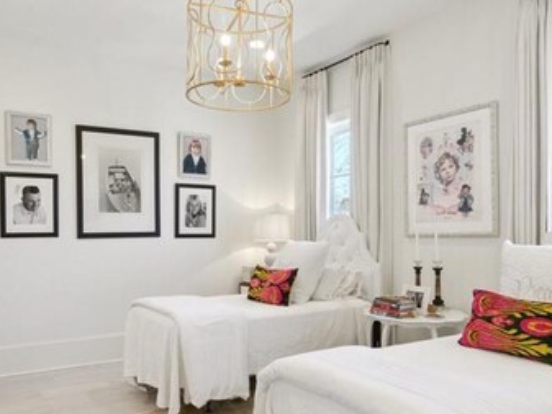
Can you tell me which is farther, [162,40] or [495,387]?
[162,40]

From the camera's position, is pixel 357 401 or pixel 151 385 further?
pixel 151 385

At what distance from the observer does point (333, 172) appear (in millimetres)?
4897

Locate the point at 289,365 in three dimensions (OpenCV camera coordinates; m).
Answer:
(0.05, 0.63, 2.00)

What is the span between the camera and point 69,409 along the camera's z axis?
3.27 m

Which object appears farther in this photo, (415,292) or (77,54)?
(77,54)

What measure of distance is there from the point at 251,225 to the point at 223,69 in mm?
2975

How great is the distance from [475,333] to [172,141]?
339 cm

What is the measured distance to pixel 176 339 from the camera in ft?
10.1

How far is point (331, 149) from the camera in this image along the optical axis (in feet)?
16.2

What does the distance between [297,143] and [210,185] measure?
971 millimetres

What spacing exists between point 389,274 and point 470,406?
99.4 inches

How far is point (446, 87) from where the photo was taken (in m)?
3.75

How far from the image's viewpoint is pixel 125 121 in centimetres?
467

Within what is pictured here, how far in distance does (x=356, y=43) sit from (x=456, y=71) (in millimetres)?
1051

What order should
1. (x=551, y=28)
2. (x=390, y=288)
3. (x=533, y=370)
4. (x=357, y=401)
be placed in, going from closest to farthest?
(x=357, y=401) < (x=533, y=370) < (x=551, y=28) < (x=390, y=288)

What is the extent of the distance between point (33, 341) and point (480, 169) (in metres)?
3.72

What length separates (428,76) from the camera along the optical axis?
3.88 m

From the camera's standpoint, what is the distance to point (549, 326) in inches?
86.4

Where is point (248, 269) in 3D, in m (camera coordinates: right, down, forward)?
(-0.29, 0.65, 5.22)

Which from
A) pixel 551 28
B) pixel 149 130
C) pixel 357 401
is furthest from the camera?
pixel 149 130

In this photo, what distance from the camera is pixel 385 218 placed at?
413 cm

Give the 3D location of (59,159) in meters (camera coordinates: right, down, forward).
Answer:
(-1.86, -0.40, 4.31)
